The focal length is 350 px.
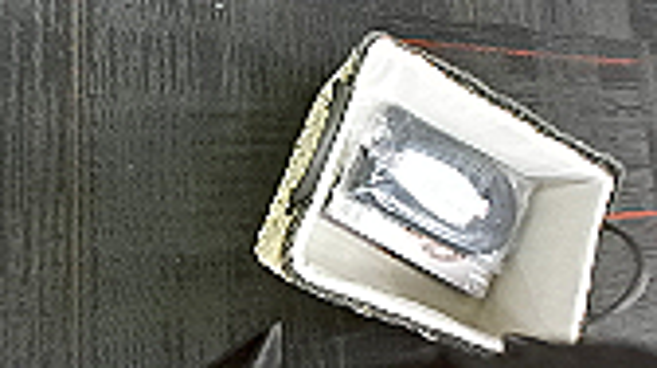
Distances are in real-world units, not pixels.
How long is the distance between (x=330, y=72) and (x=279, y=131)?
4.98 inches

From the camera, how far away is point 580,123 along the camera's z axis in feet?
2.28

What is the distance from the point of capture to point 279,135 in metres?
0.51

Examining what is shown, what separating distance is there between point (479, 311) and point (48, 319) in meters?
0.57

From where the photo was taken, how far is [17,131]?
0.42 m

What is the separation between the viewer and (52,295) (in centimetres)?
41.2

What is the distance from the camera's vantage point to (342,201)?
18.23 inches

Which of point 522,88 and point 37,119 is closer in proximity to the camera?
point 37,119

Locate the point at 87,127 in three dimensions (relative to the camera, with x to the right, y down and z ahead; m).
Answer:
(-0.297, -0.084, 0.439)

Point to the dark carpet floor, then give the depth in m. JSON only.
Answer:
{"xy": [146, 197], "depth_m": 0.451}

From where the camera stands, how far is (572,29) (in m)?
0.71

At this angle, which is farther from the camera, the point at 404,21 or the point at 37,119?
the point at 404,21

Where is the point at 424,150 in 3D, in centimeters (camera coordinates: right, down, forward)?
(14.1, -6.0, 49.2)

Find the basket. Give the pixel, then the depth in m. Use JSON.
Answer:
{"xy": [549, 283], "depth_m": 0.463}

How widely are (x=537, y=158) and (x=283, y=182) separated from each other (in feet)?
1.15

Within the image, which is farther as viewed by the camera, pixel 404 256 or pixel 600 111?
pixel 600 111

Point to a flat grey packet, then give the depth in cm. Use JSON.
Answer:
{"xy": [432, 197], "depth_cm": 49.3}

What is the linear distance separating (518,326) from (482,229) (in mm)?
139

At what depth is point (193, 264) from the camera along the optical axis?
0.46 metres

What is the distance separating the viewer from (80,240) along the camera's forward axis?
425 mm
